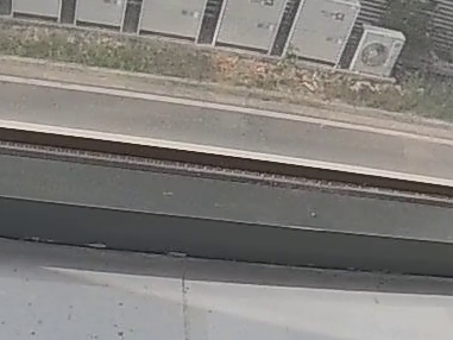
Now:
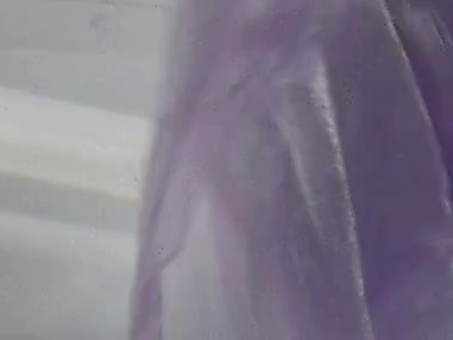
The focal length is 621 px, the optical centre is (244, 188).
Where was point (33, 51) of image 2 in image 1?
out of view
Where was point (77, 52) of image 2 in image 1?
out of view
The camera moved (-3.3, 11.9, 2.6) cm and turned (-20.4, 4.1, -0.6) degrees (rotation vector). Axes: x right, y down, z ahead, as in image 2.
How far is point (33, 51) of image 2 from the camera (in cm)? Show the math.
In image 1: out of view, so can't triangulate
Depth ≈ 40.4 cm
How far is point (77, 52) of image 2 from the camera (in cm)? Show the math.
In image 1: out of view, so can't triangulate
Depth ≈ 41.3 cm
